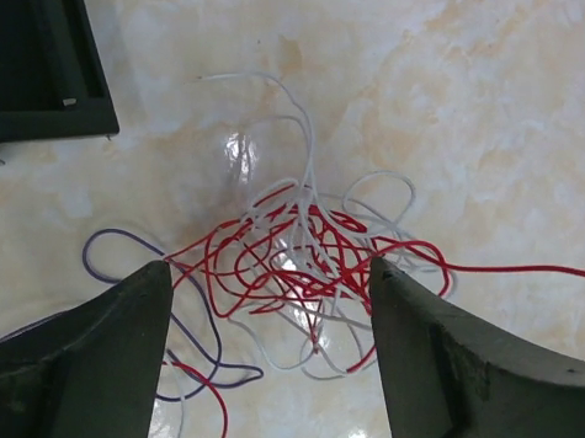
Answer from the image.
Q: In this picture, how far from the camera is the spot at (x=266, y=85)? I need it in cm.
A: 25.5 centimetres
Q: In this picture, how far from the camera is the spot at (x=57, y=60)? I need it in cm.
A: 17.6 centimetres
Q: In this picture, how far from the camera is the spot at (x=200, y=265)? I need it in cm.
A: 24.6 centimetres
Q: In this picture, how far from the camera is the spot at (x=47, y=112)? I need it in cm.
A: 16.1 centimetres
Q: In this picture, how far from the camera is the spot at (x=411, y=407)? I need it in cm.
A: 10.5 centimetres
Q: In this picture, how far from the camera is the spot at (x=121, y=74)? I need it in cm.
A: 22.6 centimetres
